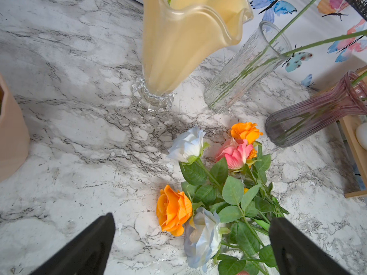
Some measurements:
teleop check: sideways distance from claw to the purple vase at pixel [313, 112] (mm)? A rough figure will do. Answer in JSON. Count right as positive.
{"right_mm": 280}

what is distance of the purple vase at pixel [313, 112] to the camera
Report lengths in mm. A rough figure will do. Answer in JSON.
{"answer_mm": 386}

